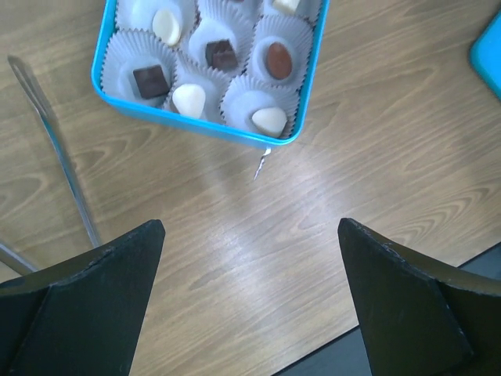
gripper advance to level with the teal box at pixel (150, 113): 13.1 centimetres.
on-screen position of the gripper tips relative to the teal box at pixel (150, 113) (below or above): Below.
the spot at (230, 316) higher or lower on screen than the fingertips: Lower.
